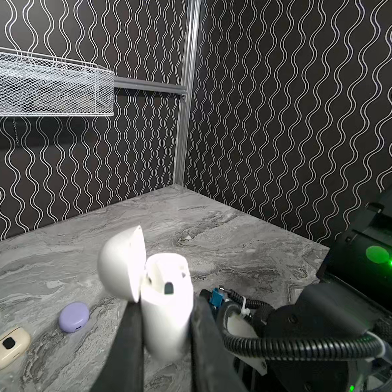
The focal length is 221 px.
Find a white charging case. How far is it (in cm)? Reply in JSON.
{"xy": [168, 329], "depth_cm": 7.8}
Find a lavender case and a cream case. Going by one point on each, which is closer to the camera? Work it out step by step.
Lavender case: pixel (74, 317), depth ≈ 38.3 cm
Cream case: pixel (6, 348), depth ≈ 32.4 cm
Comparison: 32.4 < 38.3
Answer: cream case
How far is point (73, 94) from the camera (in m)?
0.52
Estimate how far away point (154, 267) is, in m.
0.09
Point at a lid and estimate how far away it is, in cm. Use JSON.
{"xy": [123, 264], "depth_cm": 8.2}
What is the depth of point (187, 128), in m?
1.02
